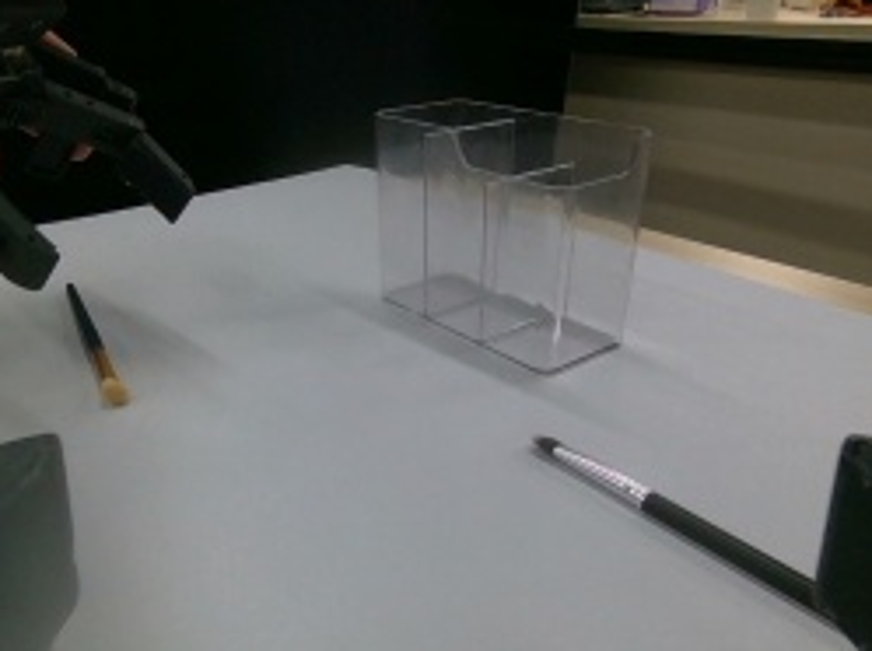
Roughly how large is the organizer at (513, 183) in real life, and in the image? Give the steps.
Real size ≈ 13.1 cm
Edge pixels: (379, 216), (632, 254)
Size in pixels = sqrt((632 - 379)^2 + (254 - 216)^2) = 256 px
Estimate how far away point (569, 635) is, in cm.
21.3
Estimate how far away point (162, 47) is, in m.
0.961
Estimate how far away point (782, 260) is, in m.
1.478
